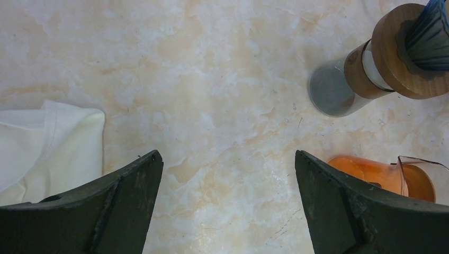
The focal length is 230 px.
Compared with the jaws, is the white cloth at pixel (50,135) on the left or the right?
Answer:
Left
What's the remaining forward stroke to the white cloth at pixel (50,135)?
Answer:
Approx. 57mm
